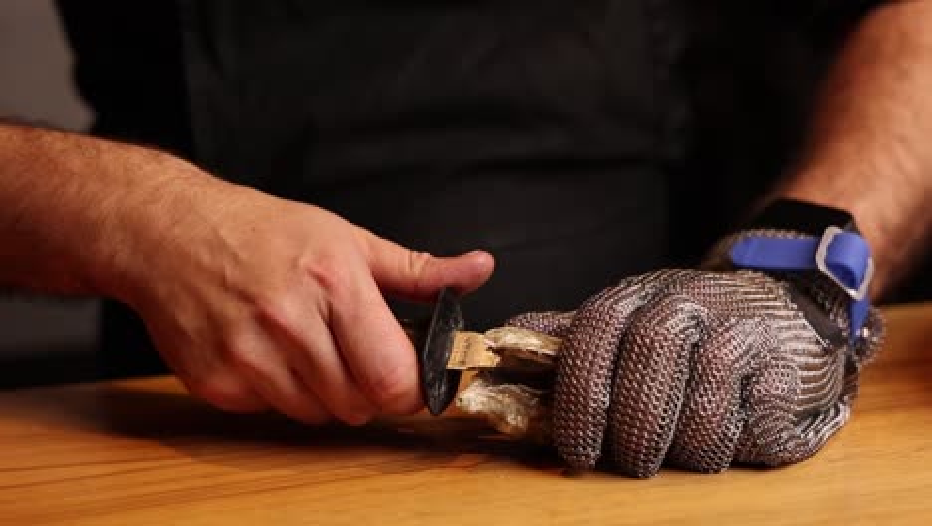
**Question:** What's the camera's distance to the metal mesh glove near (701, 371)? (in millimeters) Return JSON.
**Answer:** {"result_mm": 973}

